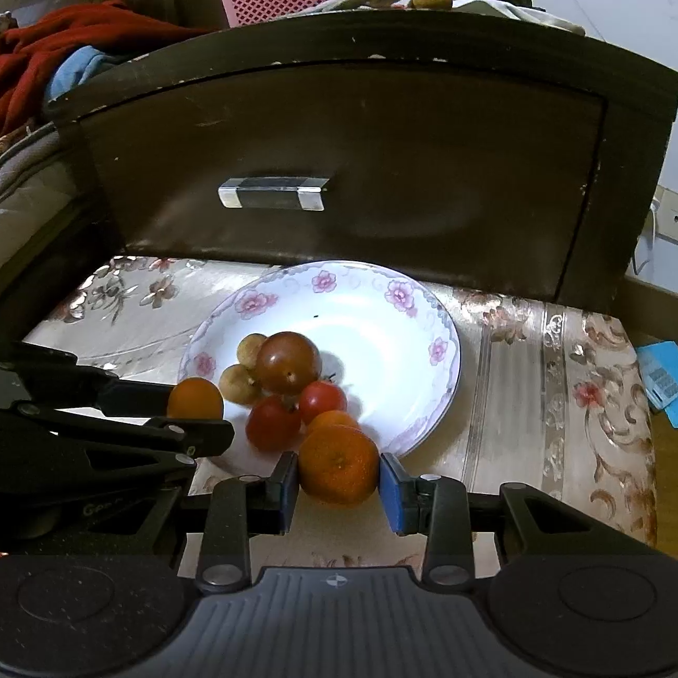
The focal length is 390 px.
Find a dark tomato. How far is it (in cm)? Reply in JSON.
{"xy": [321, 396], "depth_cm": 21.9}
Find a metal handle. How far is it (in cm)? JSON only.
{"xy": [251, 191], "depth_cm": 26.8}
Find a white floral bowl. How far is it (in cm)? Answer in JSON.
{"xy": [387, 340], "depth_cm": 26.9}
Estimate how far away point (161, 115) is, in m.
0.25
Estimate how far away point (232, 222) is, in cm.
32.1
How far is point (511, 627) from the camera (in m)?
0.04
